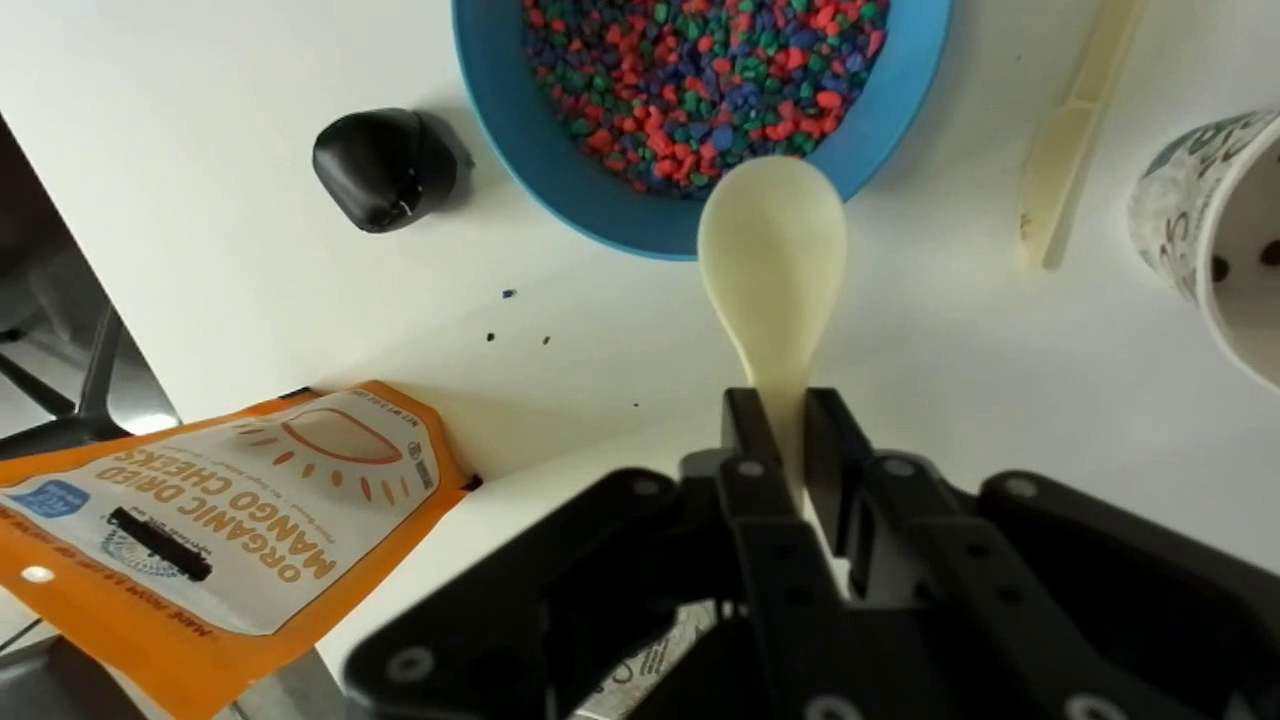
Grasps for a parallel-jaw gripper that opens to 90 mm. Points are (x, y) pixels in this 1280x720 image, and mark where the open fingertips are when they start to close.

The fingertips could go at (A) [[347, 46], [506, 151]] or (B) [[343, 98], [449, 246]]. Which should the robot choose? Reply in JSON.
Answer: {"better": "B", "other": "slips"}

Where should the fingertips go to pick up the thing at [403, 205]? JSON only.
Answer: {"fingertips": [[386, 86], [414, 249]]}

